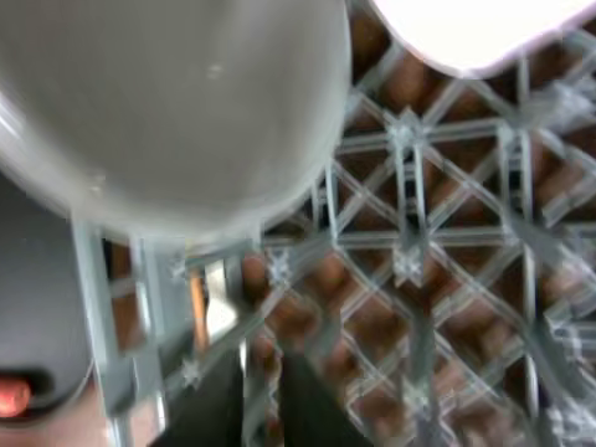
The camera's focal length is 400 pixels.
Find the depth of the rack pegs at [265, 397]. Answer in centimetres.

26.4

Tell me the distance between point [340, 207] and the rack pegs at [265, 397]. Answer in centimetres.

13.4

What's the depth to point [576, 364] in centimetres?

21.7

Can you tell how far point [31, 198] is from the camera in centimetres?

34.5

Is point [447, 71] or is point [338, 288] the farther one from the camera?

point [338, 288]

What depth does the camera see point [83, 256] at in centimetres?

20.2

